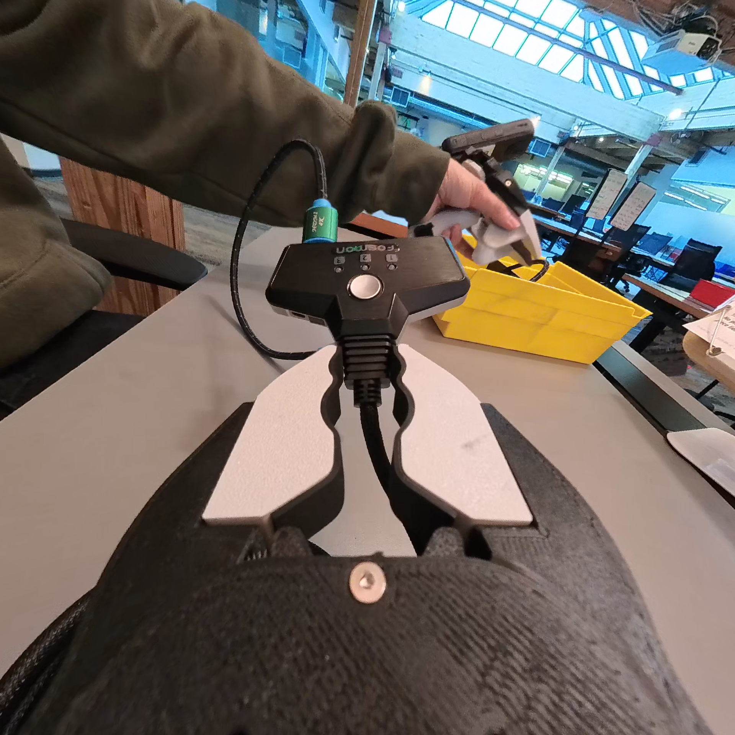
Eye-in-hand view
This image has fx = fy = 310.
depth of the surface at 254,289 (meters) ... 0.381
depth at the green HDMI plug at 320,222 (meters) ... 0.175
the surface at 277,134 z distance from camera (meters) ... 0.289
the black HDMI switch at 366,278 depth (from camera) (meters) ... 0.148
